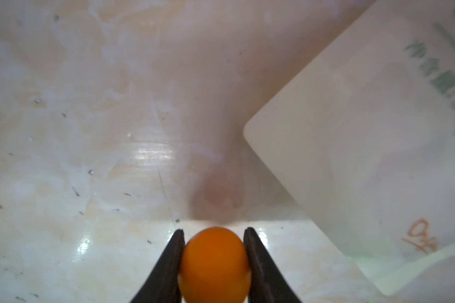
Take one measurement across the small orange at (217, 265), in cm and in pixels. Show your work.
True size ~ 2.9 cm
Edge pixels: (180, 265), (248, 265)
Size in pixels = 248 - 180 = 68 px
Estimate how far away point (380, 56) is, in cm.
6.3
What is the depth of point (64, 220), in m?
0.109
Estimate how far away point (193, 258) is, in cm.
7.3
